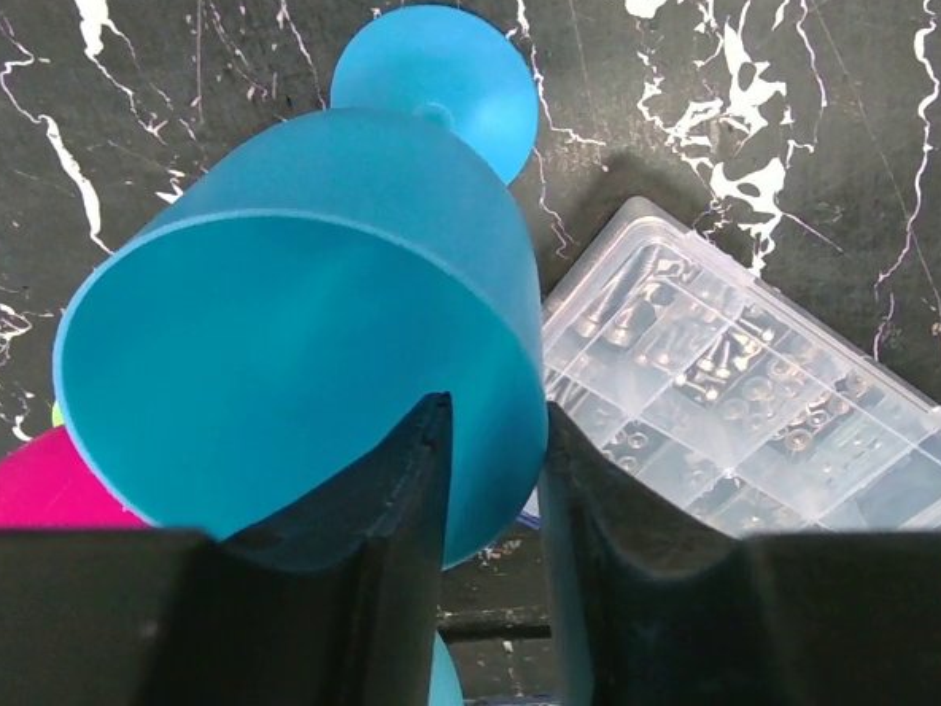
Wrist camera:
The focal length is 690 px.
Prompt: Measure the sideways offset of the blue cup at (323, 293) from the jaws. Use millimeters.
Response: My estimate is 42 millimeters left.

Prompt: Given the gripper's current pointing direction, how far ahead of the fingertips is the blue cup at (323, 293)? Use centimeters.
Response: About 3.6 centimeters, forward only.

